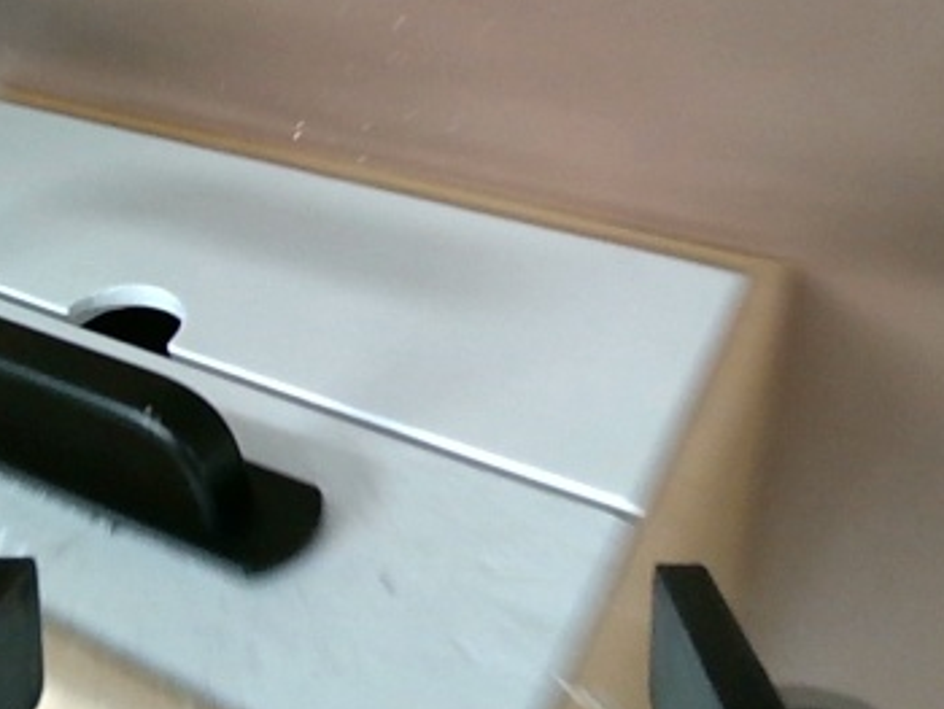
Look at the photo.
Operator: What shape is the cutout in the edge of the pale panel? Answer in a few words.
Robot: Roughly a half circle
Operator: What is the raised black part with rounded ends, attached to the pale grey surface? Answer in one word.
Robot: Handle
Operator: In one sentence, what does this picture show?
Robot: A blurry close-up shows a light grey panelled box or drawer with wood-coloured edges and a black handle, against a brownish surface, with gripper fingers at the bottom.
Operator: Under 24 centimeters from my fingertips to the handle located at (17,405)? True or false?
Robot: True
